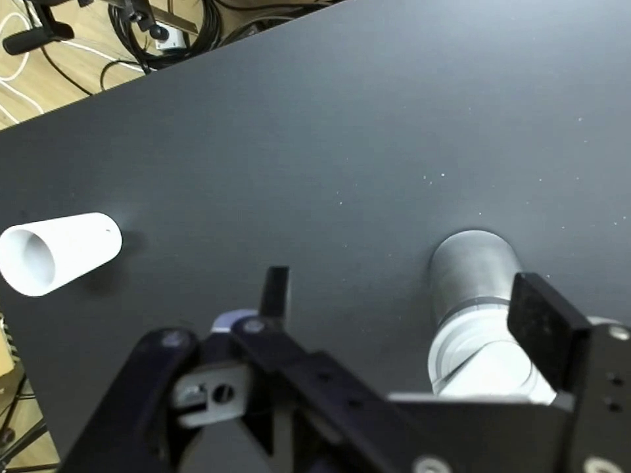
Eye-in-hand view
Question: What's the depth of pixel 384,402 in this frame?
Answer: Roughly 8.7cm

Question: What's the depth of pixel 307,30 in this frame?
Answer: Roughly 53.8cm

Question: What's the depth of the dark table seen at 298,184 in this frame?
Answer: Roughly 58.1cm

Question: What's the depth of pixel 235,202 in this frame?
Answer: Roughly 60.7cm

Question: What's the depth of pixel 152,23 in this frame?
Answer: Roughly 131.6cm

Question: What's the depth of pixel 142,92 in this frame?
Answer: Roughly 60.2cm

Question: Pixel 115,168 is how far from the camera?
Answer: Roughly 63.6cm

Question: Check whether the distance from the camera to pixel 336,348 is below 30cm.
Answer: Nope

